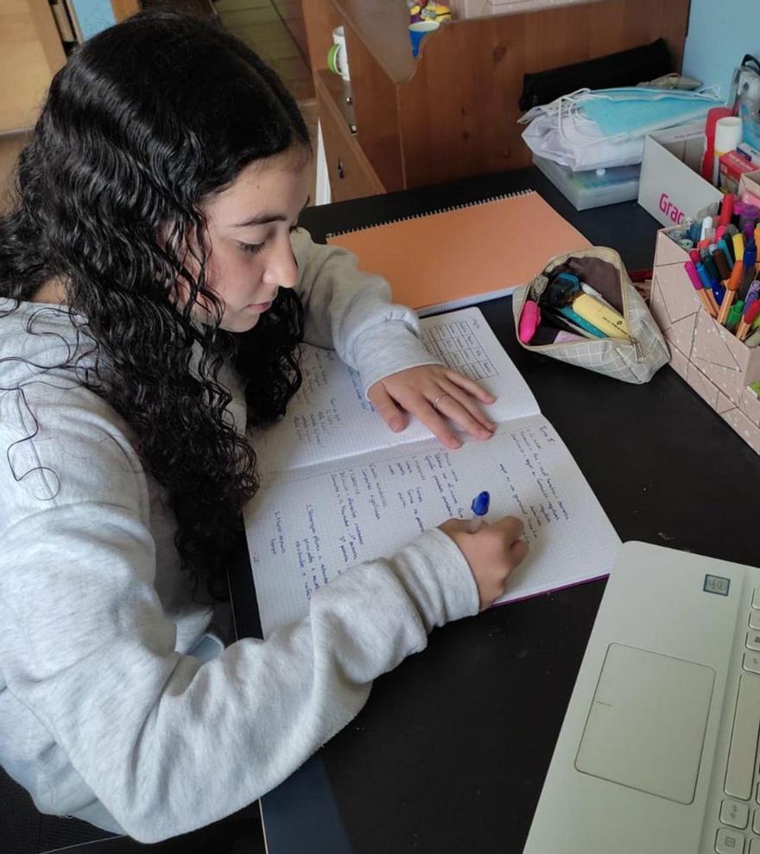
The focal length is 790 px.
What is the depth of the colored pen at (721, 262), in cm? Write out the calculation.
Edge pixels: (713, 244), (727, 279)
True size parallel to the image plane ≈ 3.5 cm
Apparent size = √((727 - 713)² + (279 - 244)²) = 38 px
Distance from the camera = focal length · true size / apparent size = 790 · 3.5 / 38 = 72.8 cm
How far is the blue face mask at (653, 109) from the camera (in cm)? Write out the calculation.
Edge pixels: (572, 111), (719, 103)
True size parallel to the image plane ≈ 19.7 cm
Apparent size = √((719 - 572)² + (111 - 103)²) = 147 px
Distance from the camera = focal length · true size / apparent size = 790 · 19.7 / 147 = 105.9 cm
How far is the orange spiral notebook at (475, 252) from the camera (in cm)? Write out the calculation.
Edge pixels: (329, 239), (589, 246)
True size parallel to the image plane ≈ 34.0 cm
Apparent size = √((589 - 329)² + (246 - 239)²) = 260 px
Distance from the camera = focal length · true size / apparent size = 790 · 34.0 / 260 = 103.3 cm
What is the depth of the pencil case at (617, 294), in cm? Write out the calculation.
Edge pixels: (516, 338), (665, 338)
True size parallel to the image plane ≈ 14.8 cm
Apparent size = 665 - 516 = 149 px
Distance from the camera = focal length · true size / apparent size = 790 · 14.8 / 149 = 78.5 cm
